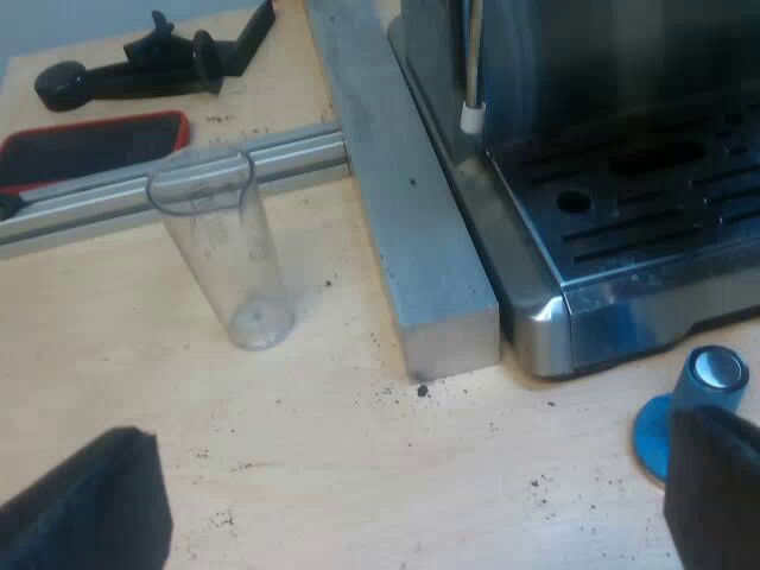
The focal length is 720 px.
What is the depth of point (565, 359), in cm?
36.1
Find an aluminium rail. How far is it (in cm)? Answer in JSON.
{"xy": [94, 201], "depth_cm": 48.3}
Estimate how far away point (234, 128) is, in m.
0.553
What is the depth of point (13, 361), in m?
0.430
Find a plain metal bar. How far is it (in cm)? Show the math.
Location: (411, 214)
Edges: (361, 194), (442, 171)
Apparent span = √((442 - 361)² + (194 - 171)²) = 84 px
True span ≈ 4.9 cm
Distance from the camera = focal length × true span / apparent span = 720 × 4.9 / 84 = 42.0 cm
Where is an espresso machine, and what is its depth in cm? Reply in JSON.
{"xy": [618, 272], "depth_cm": 35.4}
